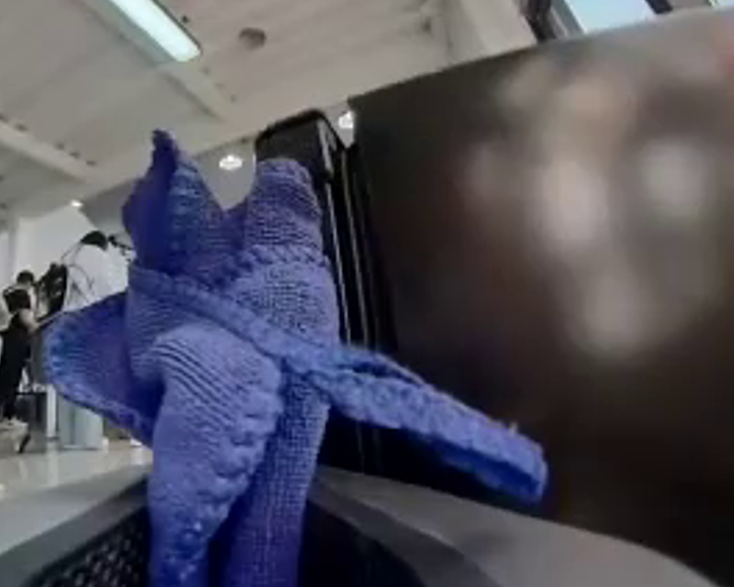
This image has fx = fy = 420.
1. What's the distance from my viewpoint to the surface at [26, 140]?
The camera is 301.5 cm from the surface at [26, 140].
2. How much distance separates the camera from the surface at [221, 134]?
Looks like 357.7 cm.
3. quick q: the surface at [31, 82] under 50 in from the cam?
No.
